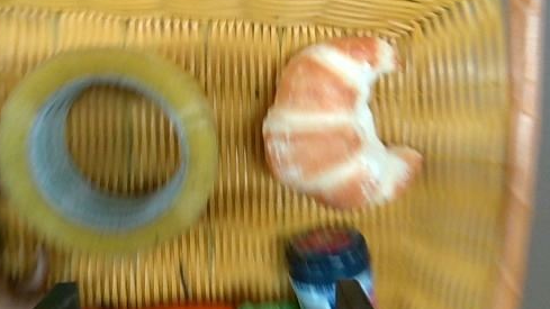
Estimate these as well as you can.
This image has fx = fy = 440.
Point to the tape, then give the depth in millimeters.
(107, 153), 269 millimeters
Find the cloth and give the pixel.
I don't see the cloth anywhere in the frame.
